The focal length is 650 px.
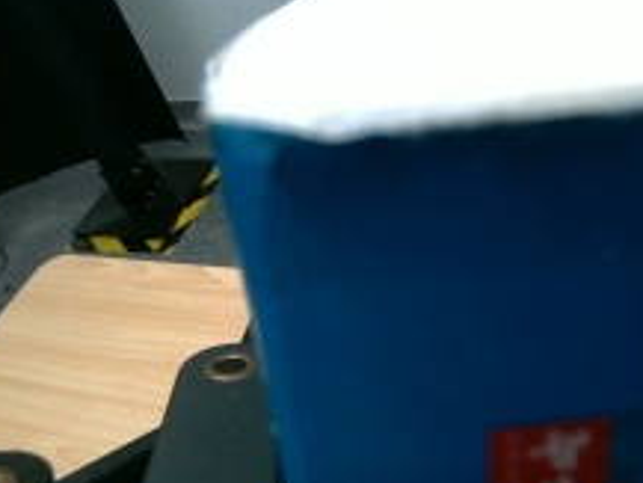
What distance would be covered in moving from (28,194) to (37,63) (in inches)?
22.93

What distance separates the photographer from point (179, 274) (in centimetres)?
59.3

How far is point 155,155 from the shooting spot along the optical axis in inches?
72.94

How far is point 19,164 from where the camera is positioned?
66.47 inches

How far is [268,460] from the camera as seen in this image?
6.8cm

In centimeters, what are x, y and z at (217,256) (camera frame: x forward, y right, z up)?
(150.4, -23.1, -3.3)

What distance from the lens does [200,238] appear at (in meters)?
1.57

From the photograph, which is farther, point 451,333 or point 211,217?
point 211,217

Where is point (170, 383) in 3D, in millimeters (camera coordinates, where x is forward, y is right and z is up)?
(508, -113, -108)

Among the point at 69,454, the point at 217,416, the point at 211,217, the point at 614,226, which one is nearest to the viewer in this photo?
the point at 614,226

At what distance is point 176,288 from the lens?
0.58 meters

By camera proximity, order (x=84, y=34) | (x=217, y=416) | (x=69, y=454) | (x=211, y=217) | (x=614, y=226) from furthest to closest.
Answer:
1. (x=211, y=217)
2. (x=84, y=34)
3. (x=69, y=454)
4. (x=217, y=416)
5. (x=614, y=226)

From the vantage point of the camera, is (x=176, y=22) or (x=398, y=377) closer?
(x=398, y=377)

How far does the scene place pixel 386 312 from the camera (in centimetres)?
4.4

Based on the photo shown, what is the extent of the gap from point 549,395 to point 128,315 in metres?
0.56

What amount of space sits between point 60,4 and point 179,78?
1.524ft

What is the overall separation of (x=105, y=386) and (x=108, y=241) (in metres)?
1.20

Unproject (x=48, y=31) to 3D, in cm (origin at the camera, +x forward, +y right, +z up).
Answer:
(139.3, -56.2, 43.9)

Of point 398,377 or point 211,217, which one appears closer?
point 398,377

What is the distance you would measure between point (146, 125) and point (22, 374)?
113.4 centimetres

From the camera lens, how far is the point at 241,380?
3.18 inches

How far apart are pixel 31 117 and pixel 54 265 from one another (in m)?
1.12

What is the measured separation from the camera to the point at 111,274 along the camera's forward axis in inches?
24.53
